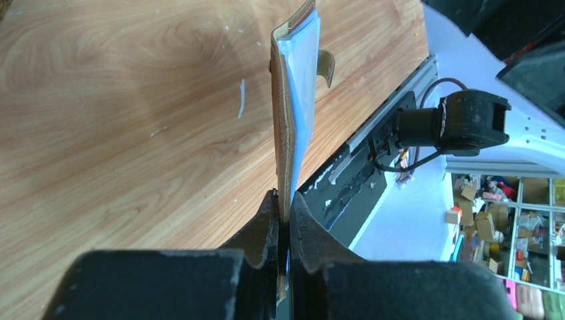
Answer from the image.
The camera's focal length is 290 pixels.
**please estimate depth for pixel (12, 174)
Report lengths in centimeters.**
13.8

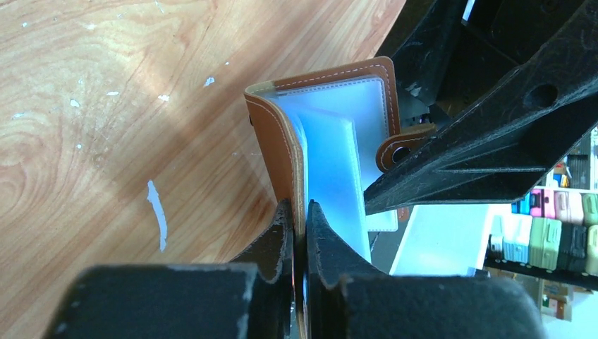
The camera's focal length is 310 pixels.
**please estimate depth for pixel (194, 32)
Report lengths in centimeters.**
14.9

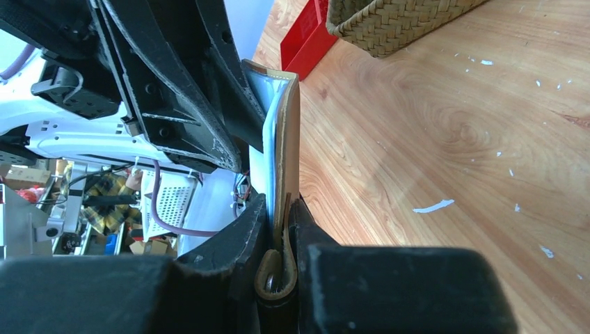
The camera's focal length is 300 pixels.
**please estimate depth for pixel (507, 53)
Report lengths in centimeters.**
19.2

